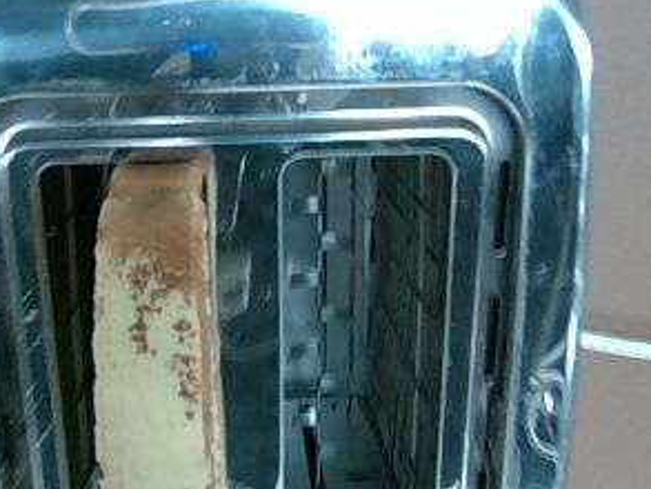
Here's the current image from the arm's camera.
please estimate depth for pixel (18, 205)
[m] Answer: 0.177 meters
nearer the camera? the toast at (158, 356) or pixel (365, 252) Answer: The toast at (158, 356)
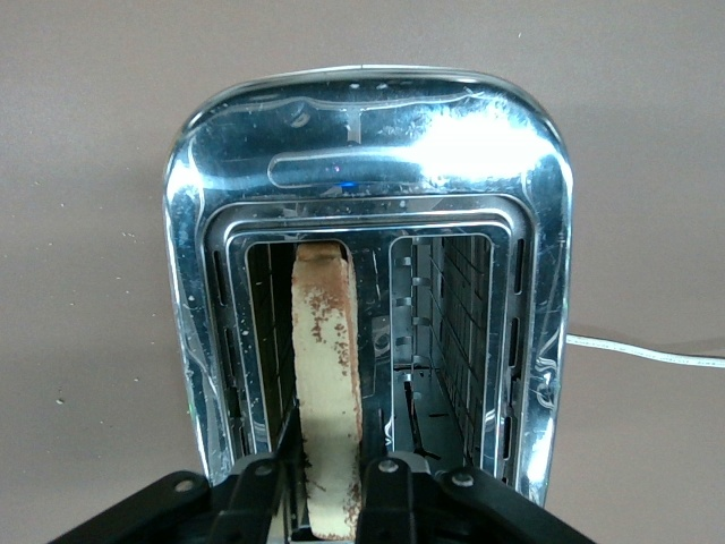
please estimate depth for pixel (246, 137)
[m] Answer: 0.145 meters
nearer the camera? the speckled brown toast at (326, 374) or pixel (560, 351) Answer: The speckled brown toast at (326, 374)
